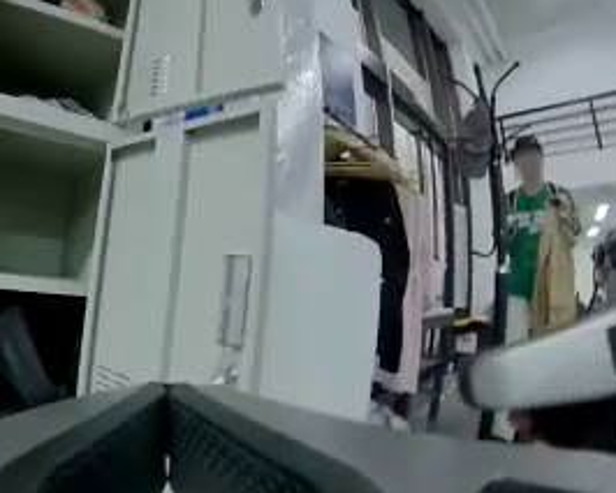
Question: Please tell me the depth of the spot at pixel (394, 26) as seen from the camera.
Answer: 377 centimeters

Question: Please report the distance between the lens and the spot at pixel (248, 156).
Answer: 35 centimeters

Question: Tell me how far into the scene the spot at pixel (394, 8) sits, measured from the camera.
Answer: 395 centimeters

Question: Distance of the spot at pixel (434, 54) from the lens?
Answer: 490 centimeters

